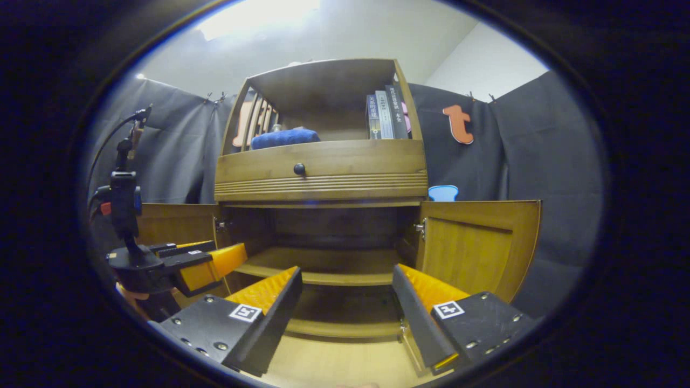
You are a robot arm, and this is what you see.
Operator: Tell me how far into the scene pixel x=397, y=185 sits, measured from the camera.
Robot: Roughly 14in
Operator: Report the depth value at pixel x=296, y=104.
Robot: Roughly 27in
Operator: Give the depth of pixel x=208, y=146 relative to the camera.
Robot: Roughly 29in
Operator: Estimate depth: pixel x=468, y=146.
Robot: Roughly 29in
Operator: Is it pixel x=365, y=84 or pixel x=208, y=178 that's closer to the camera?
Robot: Pixel x=365, y=84
